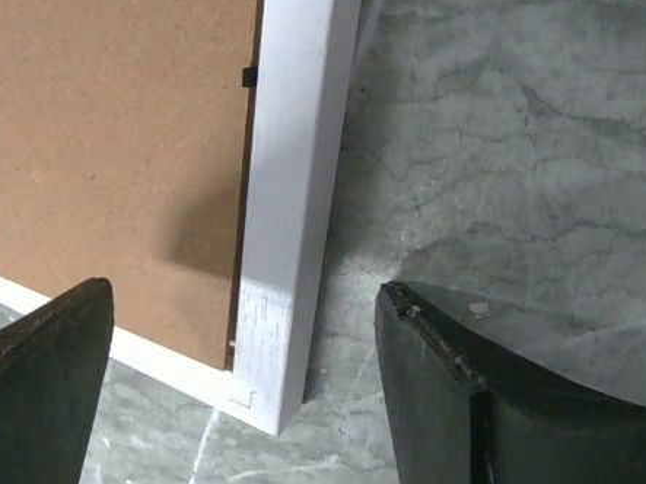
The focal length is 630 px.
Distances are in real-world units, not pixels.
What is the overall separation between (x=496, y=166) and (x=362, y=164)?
0.097 feet

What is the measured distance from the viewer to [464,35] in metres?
0.13

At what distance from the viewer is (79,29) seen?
15.2 centimetres

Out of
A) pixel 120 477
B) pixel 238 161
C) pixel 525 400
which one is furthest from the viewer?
pixel 120 477

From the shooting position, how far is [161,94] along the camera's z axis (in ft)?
0.48

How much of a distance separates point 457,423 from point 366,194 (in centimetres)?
7.0

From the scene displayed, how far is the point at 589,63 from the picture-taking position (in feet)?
0.39

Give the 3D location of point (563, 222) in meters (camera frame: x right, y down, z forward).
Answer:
(0.048, -0.004, 0.132)

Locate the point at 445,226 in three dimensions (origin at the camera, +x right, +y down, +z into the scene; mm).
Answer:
(27, -4, 143)

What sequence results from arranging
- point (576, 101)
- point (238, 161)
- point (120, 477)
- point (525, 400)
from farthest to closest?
1. point (120, 477)
2. point (238, 161)
3. point (576, 101)
4. point (525, 400)

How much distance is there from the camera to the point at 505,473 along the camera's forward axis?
2.83 inches

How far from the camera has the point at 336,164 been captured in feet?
0.48

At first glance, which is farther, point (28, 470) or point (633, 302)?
point (633, 302)

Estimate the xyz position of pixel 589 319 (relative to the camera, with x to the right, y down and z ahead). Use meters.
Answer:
(0.055, 0.016, 0.137)

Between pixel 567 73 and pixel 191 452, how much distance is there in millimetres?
163

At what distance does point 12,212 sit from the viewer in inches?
7.35

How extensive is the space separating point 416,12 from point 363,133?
0.093 ft

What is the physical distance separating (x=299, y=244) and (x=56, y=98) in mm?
79

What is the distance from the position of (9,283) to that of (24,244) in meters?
0.02

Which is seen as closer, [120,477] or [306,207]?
[306,207]

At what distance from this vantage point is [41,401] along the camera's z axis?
10.1cm

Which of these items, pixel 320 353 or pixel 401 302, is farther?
pixel 320 353

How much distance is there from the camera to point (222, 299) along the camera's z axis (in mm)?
162
